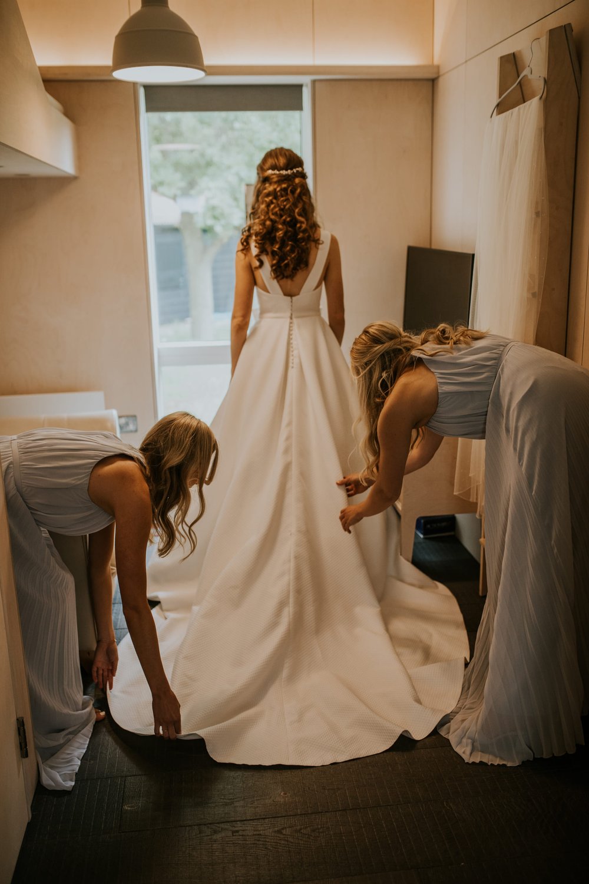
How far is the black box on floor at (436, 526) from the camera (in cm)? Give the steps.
Edge pixels: (415, 528), (456, 526)
Physical span ≈ 21.7 cm
Apparent span = √((456 − 415)² + (528 − 526)²) = 41 px
Focal length ≈ 750 px
Depth = focal length × physical span / apparent span = 750 × 21.7 / 41 = 397.0 cm
